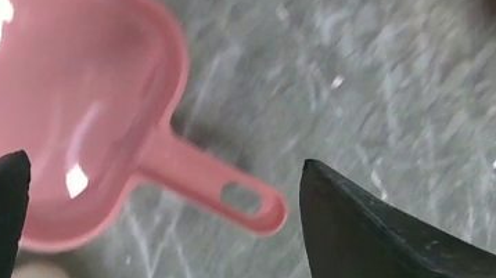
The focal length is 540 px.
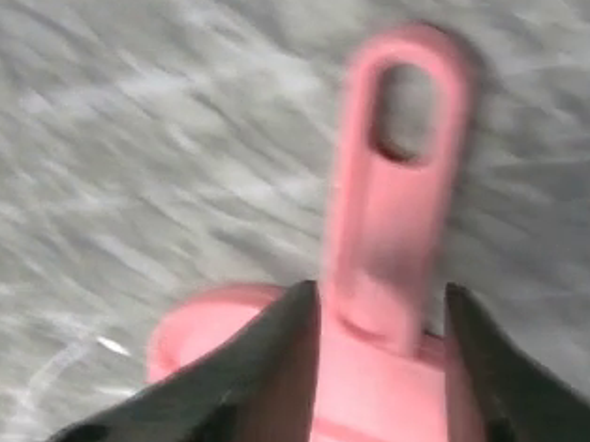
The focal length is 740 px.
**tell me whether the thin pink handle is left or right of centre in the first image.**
left

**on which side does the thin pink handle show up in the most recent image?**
right

